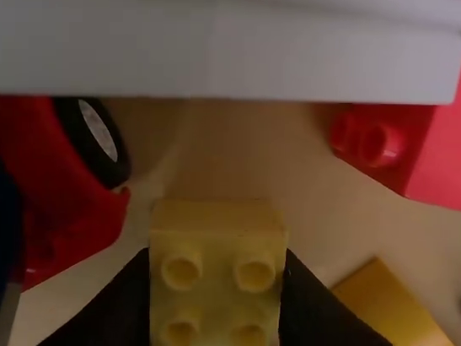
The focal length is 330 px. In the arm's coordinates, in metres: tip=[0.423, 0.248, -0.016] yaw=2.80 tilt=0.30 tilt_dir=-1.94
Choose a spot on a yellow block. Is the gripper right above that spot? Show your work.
Yellow block: at (218, 265)
Going straight down, the gripper lands at: (212, 266)
Offset right in the image ≈ 0.001 m
Offset up in the image ≈ 0.008 m
Image right, in the arm's axes = (cos(yaw), sin(yaw)) = (cos(2.80), sin(2.80)) = (-0.942, 0.335)
Image up, in the arm's axes = (-sin(yaw), cos(yaw)) = (-0.335, -0.942)
Move = offset right × image right + offset up × image up = 0.001 × (-0.942, 0.335) + 0.008 × (-0.335, -0.942) = (-0.004, -0.007) m
Target = tip + move = (0.423, 0.248) + (-0.004, -0.007) = (0.419, 0.241) m
Length of the move = √((-0.004)² + (-0.007)²) = 0.008 m
Lined up (within 0.02 m)? 0.008 < 0.02, so yes
